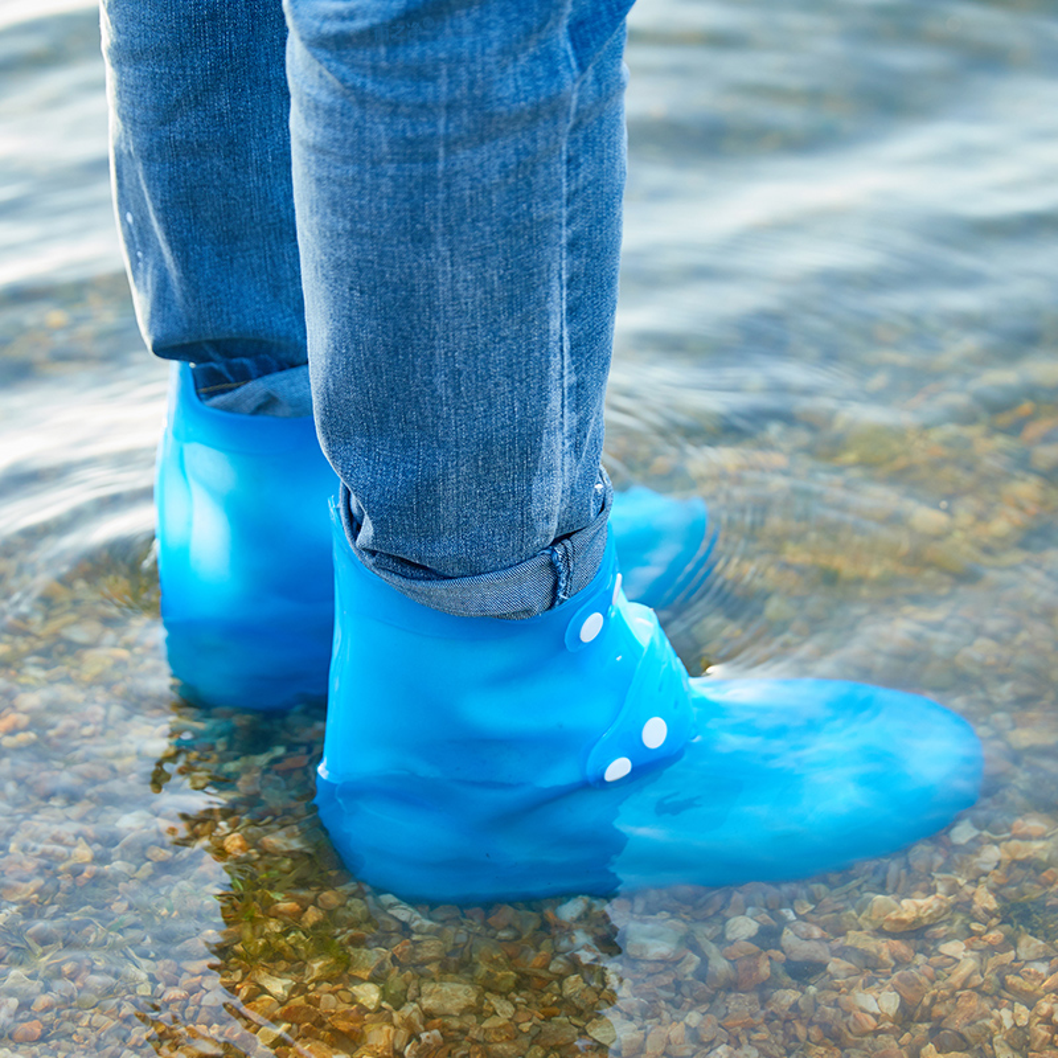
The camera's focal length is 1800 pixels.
The brown rock near (x=917, y=914) is at a depth of 86 centimeters.
The distance from the camera to the blue rubber boot cover near (x=602, y=757) is 83 centimeters.
Looking through the camera, the rolled jeans cuff near (x=499, y=585) is about 75 centimeters away.
The distance between the lens and the spot at pixel (x=548, y=644) is 80 centimeters.
The distance between the lens and the spot at pixel (x=1024, y=638) is 101 centimeters.
